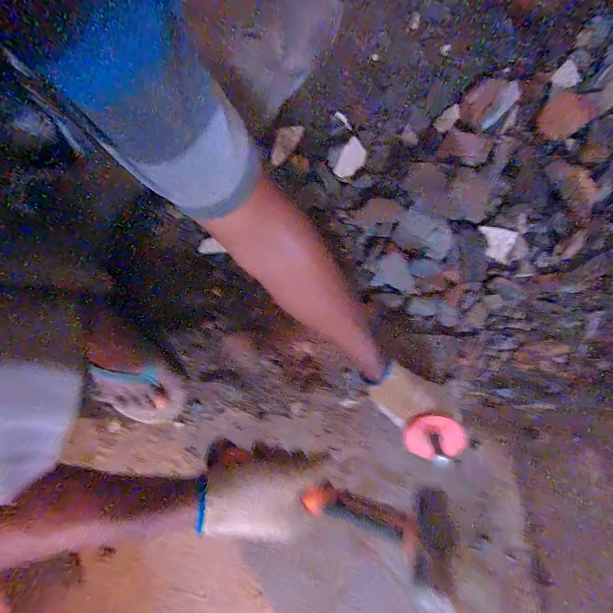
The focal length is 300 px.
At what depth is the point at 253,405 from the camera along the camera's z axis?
1.746 ft

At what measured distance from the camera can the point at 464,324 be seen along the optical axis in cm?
54.5

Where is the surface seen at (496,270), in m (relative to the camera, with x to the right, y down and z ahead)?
(0.332, -0.062, 0.526)

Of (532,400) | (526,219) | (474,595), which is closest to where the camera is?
(474,595)

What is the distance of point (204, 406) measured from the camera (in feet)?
1.712

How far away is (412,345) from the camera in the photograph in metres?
0.546

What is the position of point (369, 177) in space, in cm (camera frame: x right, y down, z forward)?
(12.1, -25.0, 58.4)

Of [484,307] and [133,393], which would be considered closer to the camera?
[133,393]

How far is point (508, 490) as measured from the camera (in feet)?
1.570

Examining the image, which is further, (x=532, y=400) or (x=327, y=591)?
(x=532, y=400)

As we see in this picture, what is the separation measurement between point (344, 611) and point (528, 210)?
0.744m

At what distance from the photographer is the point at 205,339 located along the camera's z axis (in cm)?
54.1

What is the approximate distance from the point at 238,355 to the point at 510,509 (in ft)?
1.649

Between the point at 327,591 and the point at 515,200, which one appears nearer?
the point at 327,591

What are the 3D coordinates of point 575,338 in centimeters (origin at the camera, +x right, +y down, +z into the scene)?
(48.5, 5.8, 54.2)

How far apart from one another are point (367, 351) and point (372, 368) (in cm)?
3.1

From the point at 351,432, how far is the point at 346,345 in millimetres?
149

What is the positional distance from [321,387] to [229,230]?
1.074 feet

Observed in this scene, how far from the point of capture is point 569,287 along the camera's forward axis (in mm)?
551

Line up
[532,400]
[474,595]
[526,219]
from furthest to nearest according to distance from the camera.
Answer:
[526,219], [532,400], [474,595]

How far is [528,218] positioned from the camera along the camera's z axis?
22.59 inches

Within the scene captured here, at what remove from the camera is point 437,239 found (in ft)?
1.748

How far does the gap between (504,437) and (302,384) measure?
349mm
